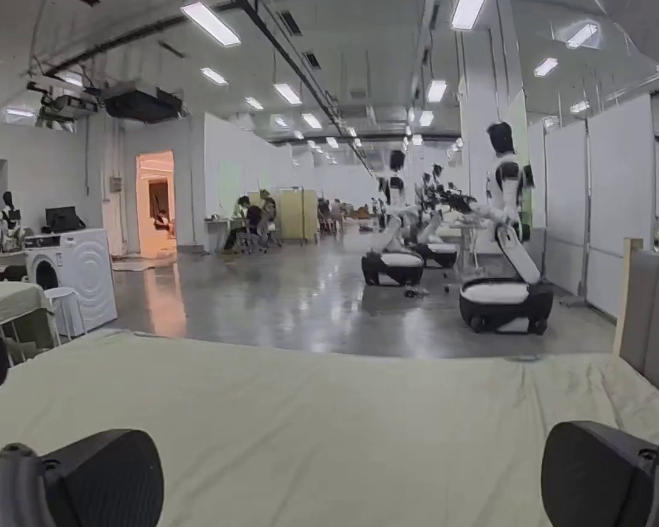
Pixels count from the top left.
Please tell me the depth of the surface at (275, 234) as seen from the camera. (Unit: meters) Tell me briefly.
The camera is separated from the surface at (275, 234) by 8.26 m.

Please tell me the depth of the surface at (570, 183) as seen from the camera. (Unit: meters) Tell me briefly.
The camera is separated from the surface at (570, 183) by 2.99 m.

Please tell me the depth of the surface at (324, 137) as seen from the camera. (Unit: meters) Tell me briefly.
The camera is separated from the surface at (324, 137) by 8.12 m.

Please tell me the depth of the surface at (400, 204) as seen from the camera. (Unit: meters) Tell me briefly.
The camera is separated from the surface at (400, 204) by 3.82 m.

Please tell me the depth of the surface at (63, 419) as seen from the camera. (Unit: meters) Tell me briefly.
The camera is separated from the surface at (63, 419) by 0.62 m.

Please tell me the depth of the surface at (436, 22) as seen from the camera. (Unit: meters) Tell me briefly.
The camera is separated from the surface at (436, 22) by 5.84 m.

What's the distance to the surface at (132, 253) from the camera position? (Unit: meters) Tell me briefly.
Measured from the camera, the surface at (132, 253) is 7.46 m away.

